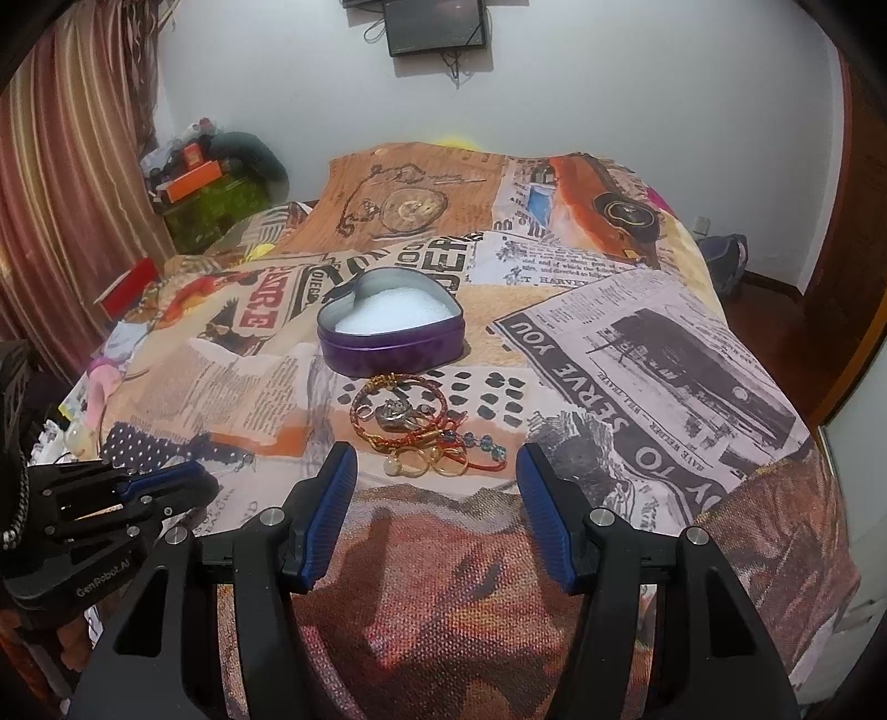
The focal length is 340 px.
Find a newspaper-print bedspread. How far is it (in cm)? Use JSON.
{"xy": [602, 353], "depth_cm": 22.3}
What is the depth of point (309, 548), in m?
0.063
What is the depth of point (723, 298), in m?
1.038
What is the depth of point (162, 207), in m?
1.167
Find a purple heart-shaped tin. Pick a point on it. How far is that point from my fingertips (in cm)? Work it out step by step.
Where the fingertips would meet: at (435, 460), depth ≈ 12.9 cm
Purple heart-shaped tin: at (420, 348), depth ≈ 22.2 cm
Forward = object depth - fingertip depth = 22.2 - 12.9 = 9.3 cm
Right of the fingertips ≈ -0.9 cm
Down from the fingertips ≈ -4.8 cm
Straight-line distance = √(forward² + right² + down²) = √(9.3² + (-0.9)² + (-4.8)²) = 10.5 cm
